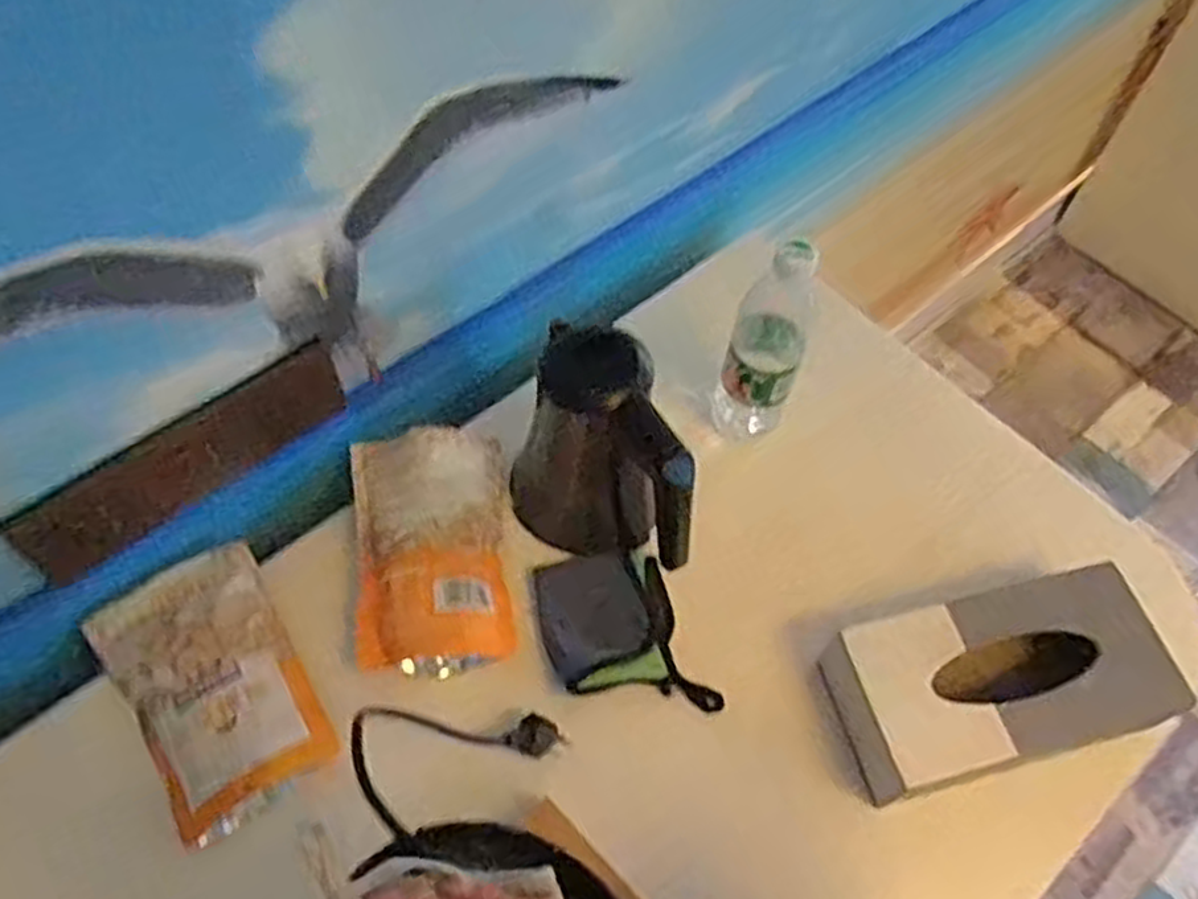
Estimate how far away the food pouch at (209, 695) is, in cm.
72.3
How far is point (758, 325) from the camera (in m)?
0.785
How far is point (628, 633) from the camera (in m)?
0.758
